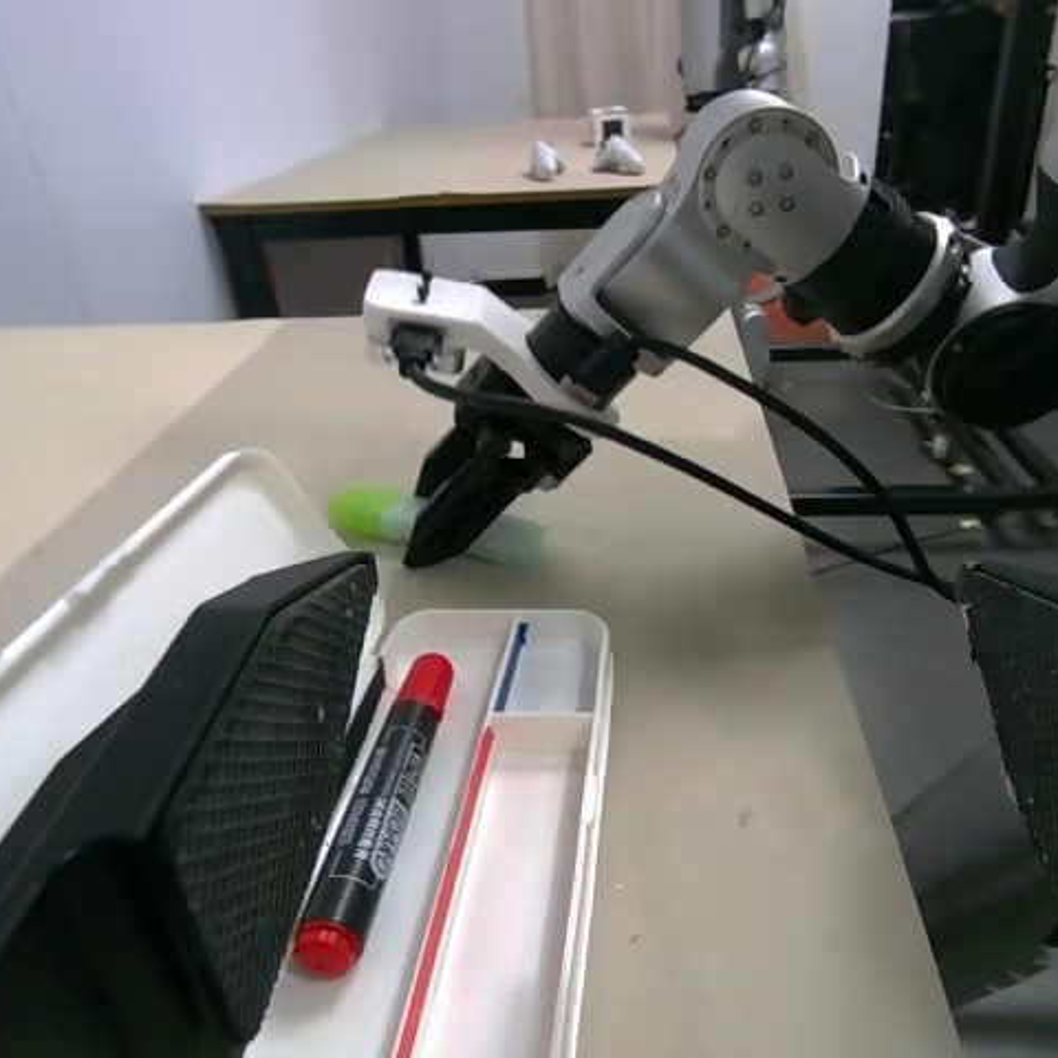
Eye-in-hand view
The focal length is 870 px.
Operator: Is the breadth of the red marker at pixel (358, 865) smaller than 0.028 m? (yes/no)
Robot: yes
